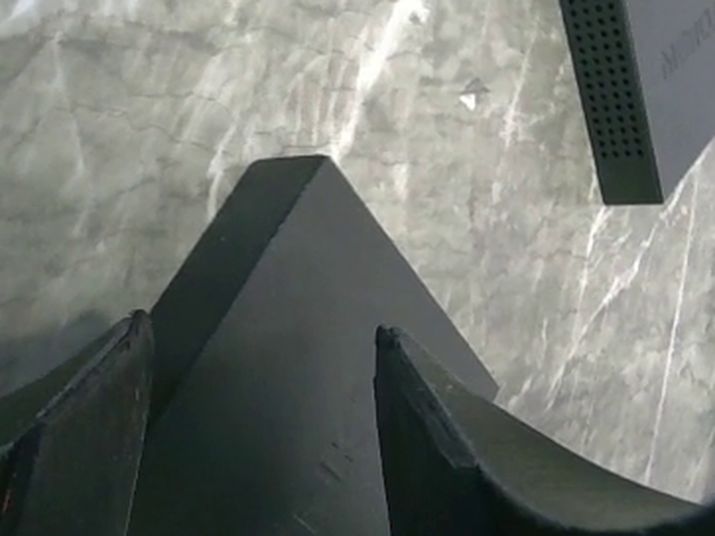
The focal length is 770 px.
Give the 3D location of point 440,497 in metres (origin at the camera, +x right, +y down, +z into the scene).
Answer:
(0.009, 0.025, 0.085)

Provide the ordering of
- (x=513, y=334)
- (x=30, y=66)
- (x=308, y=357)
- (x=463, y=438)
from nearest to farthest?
(x=463, y=438) < (x=30, y=66) < (x=308, y=357) < (x=513, y=334)

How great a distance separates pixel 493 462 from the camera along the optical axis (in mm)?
84

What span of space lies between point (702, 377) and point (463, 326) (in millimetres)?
238

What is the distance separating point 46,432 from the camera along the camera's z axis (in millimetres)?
87

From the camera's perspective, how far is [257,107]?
7.54 inches

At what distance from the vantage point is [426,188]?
245 millimetres

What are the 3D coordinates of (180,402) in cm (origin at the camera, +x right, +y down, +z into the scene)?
(-3.4, 2.6, 14.6)

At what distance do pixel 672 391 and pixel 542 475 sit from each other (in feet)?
1.18

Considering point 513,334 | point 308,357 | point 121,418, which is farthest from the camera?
point 513,334

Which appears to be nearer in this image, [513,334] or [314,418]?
[314,418]

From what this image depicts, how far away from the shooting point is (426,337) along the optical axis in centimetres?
20.4

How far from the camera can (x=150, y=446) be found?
142mm

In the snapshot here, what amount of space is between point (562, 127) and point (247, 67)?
0.16m

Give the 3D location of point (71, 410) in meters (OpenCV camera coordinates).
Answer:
(-0.036, 0.018, 0.095)

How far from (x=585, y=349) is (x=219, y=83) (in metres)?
0.21

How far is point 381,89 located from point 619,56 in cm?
12.3

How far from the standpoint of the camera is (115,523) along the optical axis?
0.12 meters

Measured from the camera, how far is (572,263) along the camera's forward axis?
32.1 centimetres

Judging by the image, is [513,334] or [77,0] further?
[513,334]

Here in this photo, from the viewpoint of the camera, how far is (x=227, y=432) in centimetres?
15.5

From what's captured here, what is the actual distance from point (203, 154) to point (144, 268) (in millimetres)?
31

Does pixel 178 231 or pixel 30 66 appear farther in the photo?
pixel 178 231
